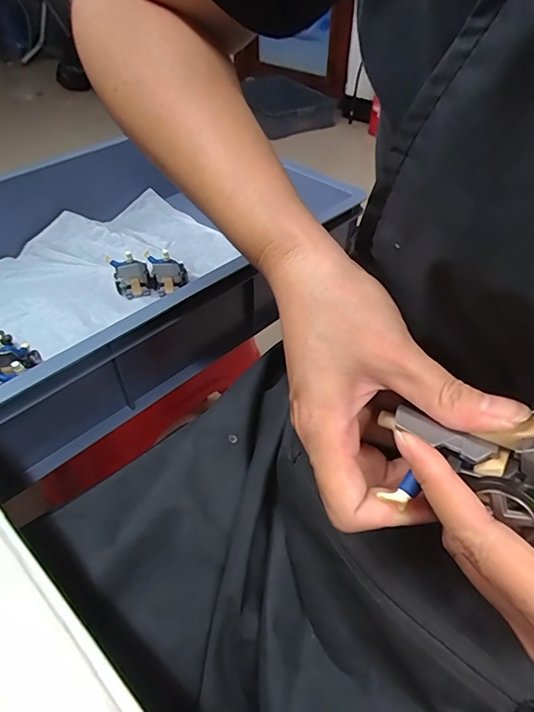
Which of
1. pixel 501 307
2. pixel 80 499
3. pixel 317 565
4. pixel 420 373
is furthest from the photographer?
pixel 80 499

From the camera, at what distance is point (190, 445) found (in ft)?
0.944

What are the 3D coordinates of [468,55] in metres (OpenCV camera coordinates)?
(0.058, -0.087, 0.131)

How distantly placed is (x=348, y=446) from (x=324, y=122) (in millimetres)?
2476

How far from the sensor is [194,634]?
247 mm

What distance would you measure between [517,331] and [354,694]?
19.7 centimetres

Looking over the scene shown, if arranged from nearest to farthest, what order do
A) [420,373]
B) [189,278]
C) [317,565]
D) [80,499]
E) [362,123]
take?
[420,373] → [317,565] → [80,499] → [189,278] → [362,123]

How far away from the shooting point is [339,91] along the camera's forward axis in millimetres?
2310

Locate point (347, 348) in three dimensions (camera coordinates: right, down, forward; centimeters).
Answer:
(3.1, -0.3, 17.2)

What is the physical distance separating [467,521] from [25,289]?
25.55 inches

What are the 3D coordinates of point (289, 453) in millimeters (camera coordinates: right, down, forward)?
(13, 56, 262)

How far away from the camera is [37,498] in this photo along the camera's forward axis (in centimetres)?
42.7

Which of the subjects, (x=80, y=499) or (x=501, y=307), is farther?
(x=80, y=499)

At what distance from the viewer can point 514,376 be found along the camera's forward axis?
0.164m

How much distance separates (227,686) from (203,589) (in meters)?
0.052

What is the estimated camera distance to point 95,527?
0.264 metres

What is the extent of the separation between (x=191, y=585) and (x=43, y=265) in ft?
1.876

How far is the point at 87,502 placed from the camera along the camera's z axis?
0.287 meters

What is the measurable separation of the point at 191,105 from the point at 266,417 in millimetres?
182

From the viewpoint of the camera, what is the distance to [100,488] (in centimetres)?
29.7

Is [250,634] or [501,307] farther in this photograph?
[250,634]

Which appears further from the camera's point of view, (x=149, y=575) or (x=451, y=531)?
(x=149, y=575)

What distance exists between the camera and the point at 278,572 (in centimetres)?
25.2
